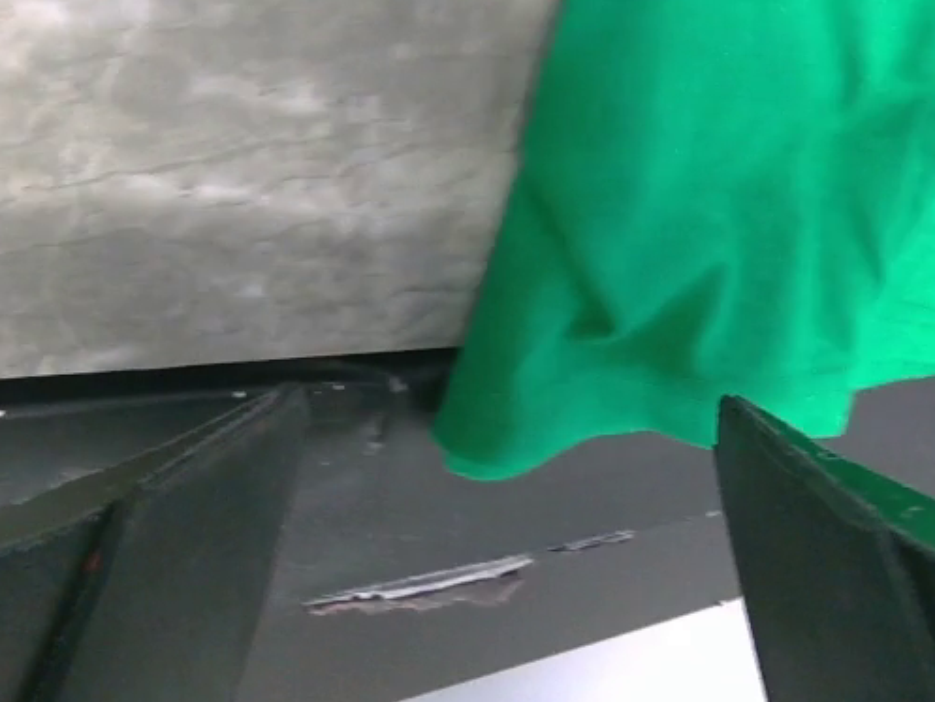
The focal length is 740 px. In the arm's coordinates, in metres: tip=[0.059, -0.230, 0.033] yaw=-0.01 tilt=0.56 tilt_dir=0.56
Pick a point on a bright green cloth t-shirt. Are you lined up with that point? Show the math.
Bright green cloth t-shirt: at (834, 134)
Spot straight below the gripper: (477, 365)
Error right in the picture ≈ 0.089 m
Error up in the picture ≈ 0.039 m
Picture right, in the arm's axes = (cos(yaw), sin(yaw)) = (cos(-0.01), sin(-0.01)) = (1.000, -0.010)
Picture up, in the arm's axes = (-sin(yaw), cos(yaw)) = (0.010, 1.000)
Move = error right × picture right + error up × picture up = 0.089 × (1.000, -0.010) + 0.039 × (0.010, 1.000) = (0.089, 0.038) m
New position = tip + move = (0.059, -0.230) + (0.089, 0.038) = (0.148, -0.192) m
Distance to move = √(0.089² + 0.038²) = 0.097 m
Lined up (within 0.02 m)? 0.097 ≥ 0.02, so no
